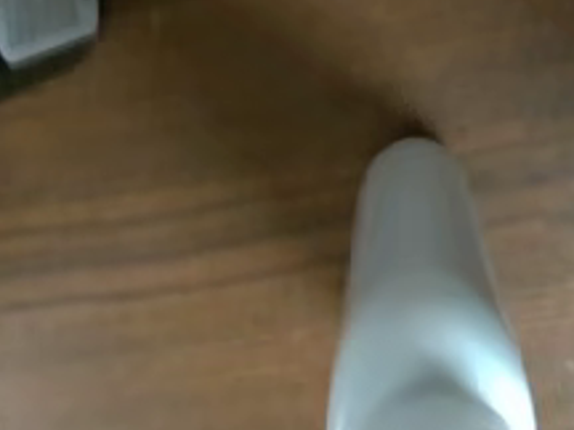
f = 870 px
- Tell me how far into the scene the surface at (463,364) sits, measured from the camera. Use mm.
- 113mm
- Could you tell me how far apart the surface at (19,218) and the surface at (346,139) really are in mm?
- 86mm
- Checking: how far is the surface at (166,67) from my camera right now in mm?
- 207mm
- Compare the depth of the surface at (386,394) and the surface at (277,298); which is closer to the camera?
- the surface at (386,394)
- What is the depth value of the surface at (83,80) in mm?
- 210mm
